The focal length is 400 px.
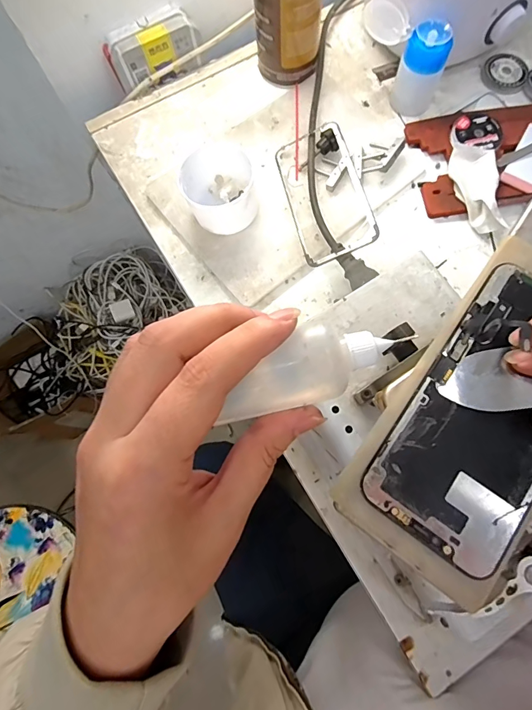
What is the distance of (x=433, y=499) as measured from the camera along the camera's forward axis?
18.6cm

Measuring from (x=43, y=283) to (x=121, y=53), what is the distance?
0.659 metres

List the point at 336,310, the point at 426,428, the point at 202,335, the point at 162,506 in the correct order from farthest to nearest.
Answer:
the point at 336,310 → the point at 426,428 → the point at 202,335 → the point at 162,506

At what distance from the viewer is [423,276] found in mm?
281

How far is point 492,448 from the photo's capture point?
187 mm

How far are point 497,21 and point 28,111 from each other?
0.606 metres

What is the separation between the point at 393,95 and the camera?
41.0cm

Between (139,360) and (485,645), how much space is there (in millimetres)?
341

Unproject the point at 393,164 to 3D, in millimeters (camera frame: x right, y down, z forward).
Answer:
(126, -189, 386)

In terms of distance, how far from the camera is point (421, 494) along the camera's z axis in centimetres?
18.6

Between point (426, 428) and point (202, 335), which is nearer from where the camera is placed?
point (202, 335)

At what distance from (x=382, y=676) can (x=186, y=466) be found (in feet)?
0.963

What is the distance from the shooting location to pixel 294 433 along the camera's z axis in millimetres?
172

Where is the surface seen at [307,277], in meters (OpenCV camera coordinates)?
(0.040, -0.074, 0.375)

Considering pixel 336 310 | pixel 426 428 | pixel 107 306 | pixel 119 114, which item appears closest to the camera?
pixel 426 428

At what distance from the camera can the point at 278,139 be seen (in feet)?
1.316

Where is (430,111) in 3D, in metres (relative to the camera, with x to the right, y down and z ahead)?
(0.176, -0.261, 0.412)

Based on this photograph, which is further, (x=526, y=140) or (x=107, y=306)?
(x=107, y=306)

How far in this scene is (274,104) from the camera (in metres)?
0.412

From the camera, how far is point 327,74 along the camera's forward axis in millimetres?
422

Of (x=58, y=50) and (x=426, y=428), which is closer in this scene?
(x=426, y=428)

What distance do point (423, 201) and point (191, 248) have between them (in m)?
0.233

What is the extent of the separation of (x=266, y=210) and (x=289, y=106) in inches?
4.98
